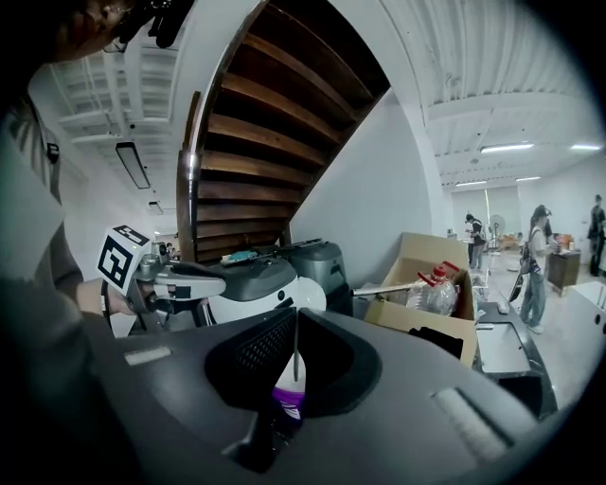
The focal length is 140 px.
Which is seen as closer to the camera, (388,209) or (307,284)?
(307,284)

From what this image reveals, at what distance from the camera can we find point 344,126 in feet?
3.870

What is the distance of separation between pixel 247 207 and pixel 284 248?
0.689 meters

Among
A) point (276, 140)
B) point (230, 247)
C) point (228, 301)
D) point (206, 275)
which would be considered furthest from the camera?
point (230, 247)

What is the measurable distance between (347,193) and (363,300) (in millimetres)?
1014

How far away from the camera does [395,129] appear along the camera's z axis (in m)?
0.966

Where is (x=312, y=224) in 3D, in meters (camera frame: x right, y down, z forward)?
(0.154, -0.160, 1.758)

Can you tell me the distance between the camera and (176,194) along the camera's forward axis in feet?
3.952

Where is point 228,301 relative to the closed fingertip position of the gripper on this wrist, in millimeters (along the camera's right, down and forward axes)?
(-307, 230, 450)

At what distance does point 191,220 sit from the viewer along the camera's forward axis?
1204 millimetres

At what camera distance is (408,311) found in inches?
20.40

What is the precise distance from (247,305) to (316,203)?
4.486ft

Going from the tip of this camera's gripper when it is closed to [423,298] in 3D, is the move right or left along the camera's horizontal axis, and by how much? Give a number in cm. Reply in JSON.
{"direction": "right", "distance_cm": 66.7}

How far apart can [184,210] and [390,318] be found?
1916 mm

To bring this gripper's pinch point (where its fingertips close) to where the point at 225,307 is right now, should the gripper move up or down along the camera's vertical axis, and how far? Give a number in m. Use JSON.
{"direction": "down", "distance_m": 0.266}

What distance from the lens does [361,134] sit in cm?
116.4

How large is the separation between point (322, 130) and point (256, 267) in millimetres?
1220

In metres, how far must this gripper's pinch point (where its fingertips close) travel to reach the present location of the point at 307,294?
0.020

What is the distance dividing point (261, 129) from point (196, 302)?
116.5 cm

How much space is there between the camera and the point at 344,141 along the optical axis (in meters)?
1.256

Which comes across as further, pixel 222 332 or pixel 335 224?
pixel 335 224

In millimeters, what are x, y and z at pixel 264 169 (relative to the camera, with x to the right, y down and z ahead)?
(-317, -601, 1180)

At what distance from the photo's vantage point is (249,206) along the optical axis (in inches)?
60.63

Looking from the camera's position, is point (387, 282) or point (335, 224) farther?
point (335, 224)

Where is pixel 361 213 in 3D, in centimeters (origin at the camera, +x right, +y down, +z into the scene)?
(60.0, -23.0, 134.3)

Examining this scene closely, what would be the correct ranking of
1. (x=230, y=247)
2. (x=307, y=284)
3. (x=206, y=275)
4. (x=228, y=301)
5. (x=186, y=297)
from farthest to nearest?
(x=230, y=247) > (x=228, y=301) > (x=206, y=275) > (x=186, y=297) > (x=307, y=284)

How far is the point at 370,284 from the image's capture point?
119.1cm
